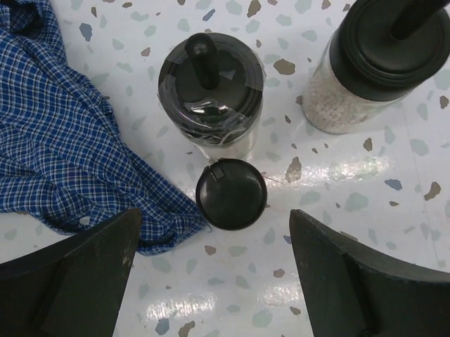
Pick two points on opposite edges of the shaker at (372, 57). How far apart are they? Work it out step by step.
True size ≈ 5.6 cm
Endpoints: (335, 32), (416, 86)
Apparent size = √((416 - 335)² + (86 - 32)²) = 97 px
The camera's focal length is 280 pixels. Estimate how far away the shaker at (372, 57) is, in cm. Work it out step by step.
Depth = focal length × true size / apparent size = 280 × 5.6 / 97 = 16.2 cm
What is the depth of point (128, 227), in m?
0.129
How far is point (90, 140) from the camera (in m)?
0.216
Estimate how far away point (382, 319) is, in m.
0.063
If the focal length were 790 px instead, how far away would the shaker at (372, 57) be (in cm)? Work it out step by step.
Depth = focal length × true size / apparent size = 790 × 5.6 / 97 = 45.6 cm
